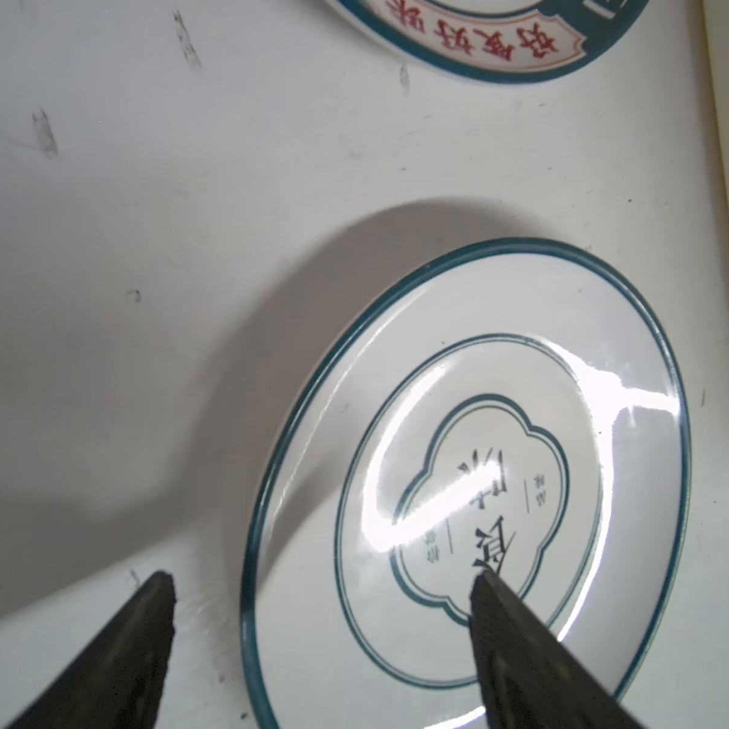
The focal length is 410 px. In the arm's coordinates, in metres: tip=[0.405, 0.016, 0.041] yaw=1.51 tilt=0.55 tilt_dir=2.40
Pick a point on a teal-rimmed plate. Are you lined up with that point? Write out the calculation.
Teal-rimmed plate: at (483, 438)
Going straight down, the gripper lands at: (284, 538)
Offset right in the image ≈ 0.069 m
Offset up in the image ≈ 0.022 m
Image right, in the arm's axes = (cos(yaw), sin(yaw)) = (cos(1.51), sin(1.51)) = (0.061, 0.998)
Image up, in the arm's axes = (-sin(yaw), cos(yaw)) = (-0.998, 0.061)
Move = offset right × image right + offset up × image up = 0.069 × (0.061, 0.998) + 0.022 × (-0.998, 0.061) = (-0.018, 0.070) m
Target = tip + move = (0.405, 0.016) + (-0.018, 0.070) = (0.387, 0.086) m
Length of the move = √((-0.018)² + 0.070²) = 0.072 m
Lined up (within 0.02 m)? 0.072 ≥ 0.02, so no
